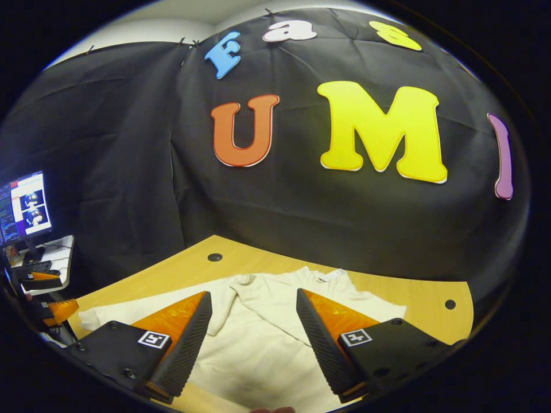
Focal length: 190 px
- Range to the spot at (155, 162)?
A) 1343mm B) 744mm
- B
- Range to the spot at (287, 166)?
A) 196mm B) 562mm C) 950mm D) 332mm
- B
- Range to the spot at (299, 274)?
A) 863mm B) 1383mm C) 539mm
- C
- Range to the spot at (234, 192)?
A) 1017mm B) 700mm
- B
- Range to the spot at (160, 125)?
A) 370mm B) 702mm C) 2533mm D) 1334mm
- B
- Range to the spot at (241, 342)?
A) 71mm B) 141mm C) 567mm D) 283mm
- D
